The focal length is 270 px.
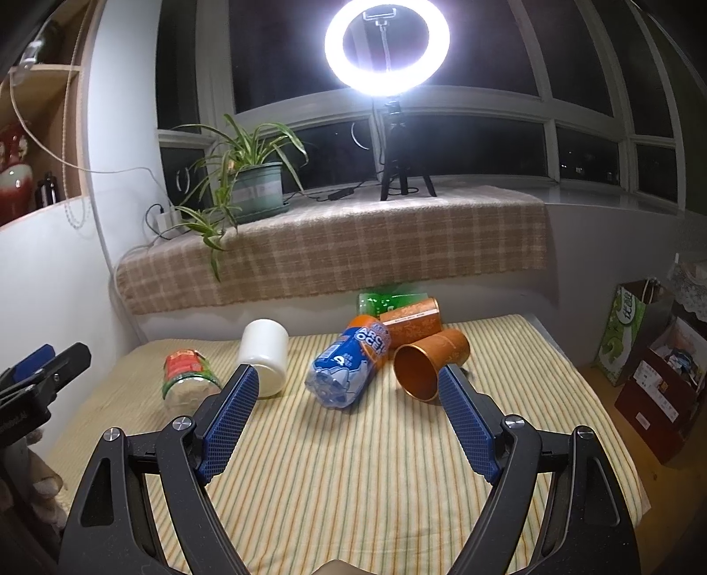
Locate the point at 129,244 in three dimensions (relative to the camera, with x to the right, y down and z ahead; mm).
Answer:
(-583, -133, 543)

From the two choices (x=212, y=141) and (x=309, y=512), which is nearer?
(x=309, y=512)

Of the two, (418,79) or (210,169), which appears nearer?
(418,79)

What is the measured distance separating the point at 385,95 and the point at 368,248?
0.315 meters

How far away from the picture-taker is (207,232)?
38.0 cm

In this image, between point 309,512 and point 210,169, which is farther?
point 210,169

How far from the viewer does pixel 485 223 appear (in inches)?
15.71

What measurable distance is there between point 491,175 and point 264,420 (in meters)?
1.270

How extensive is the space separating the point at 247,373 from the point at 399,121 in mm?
513

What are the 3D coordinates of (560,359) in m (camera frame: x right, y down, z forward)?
(0.303, 0.093, 0.292)

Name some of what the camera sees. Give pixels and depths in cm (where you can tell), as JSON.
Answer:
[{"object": "blue bottle", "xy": [349, 363], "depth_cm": 30.2}, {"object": "orange can", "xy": [411, 321], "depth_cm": 36.8}, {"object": "green bottle", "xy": [389, 301], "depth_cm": 43.4}, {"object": "copper cup", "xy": [427, 364]}]

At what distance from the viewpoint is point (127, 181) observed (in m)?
0.516

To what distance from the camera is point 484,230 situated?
1.326 feet

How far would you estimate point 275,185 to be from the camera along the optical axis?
0.550 metres

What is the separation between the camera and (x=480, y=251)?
0.421m

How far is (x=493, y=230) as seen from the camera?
402 mm

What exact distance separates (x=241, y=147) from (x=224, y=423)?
592 millimetres

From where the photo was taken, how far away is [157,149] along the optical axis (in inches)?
24.52
